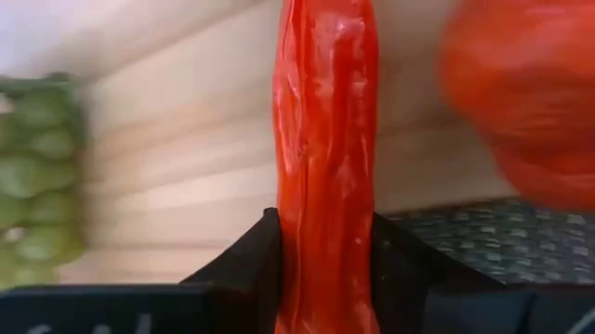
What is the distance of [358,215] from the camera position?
8.2cm

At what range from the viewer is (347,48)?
0.262 feet

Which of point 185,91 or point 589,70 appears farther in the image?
point 185,91

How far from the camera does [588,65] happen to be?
0.07m

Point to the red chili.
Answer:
[325,139]

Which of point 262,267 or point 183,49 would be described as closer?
point 262,267

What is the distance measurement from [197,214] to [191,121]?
0.05 m

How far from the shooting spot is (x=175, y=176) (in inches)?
5.98

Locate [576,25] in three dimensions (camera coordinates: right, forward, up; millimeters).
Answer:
(61, 65, 31)

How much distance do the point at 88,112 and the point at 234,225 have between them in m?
0.10

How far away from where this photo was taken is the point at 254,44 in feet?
0.39

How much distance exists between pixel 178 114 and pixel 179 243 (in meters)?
0.07

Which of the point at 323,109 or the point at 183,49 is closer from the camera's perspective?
the point at 323,109

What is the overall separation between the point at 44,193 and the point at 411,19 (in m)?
0.19

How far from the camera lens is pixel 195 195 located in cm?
15.0

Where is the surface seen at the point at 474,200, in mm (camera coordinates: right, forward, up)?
(62, 103, -11)

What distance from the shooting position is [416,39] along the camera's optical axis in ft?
0.32

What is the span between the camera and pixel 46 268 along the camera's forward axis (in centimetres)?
16.3
